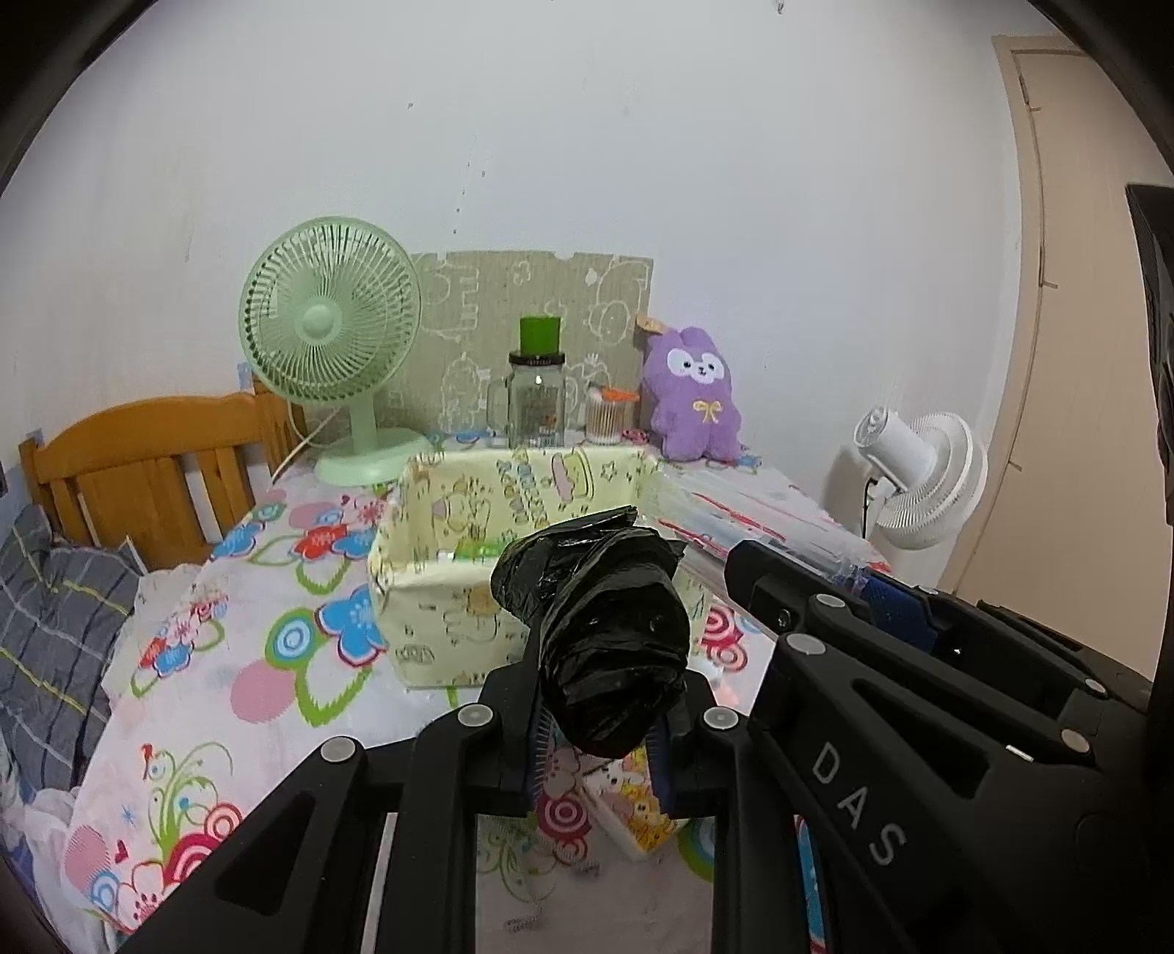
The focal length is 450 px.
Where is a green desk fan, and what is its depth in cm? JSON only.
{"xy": [332, 296], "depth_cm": 36.0}
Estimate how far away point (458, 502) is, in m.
0.35
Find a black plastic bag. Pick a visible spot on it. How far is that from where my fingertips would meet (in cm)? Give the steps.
Where the fingertips would meet: pixel (590, 630), depth ≈ 13.1 cm
Black plastic bag: pixel (588, 584), depth ≈ 8.6 cm
Forward = object depth - fingertip depth = 8.6 - 13.1 = -4.5 cm
Right of the fingertips ≈ 0.0 cm
Down from the fingertips ≈ -2.1 cm
Straight-line distance = sqrt(forward^2 + right^2 + down^2) = sqrt((-4.5)^2 + 0.0^2 + (-2.1)^2) = 5.0 cm
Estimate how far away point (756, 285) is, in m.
0.66
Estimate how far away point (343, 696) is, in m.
0.24
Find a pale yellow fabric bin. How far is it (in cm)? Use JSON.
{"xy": [462, 505], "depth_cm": 35.2}
